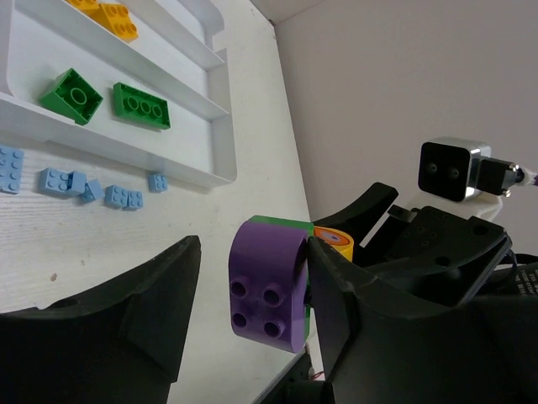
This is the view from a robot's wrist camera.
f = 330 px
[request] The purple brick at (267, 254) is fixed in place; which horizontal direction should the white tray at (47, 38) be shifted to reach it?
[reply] Right
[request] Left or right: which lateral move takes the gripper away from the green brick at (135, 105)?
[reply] Right
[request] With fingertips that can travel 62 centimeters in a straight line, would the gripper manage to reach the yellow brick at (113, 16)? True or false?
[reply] True
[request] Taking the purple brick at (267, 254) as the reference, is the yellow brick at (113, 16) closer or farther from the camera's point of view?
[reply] Farther
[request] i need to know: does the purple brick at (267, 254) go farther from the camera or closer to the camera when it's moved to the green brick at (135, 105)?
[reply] Farther
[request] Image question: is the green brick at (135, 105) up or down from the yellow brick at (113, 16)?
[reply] Down
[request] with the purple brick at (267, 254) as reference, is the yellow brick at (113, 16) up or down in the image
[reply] Up
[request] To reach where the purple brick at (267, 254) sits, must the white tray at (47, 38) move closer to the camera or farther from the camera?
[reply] Closer
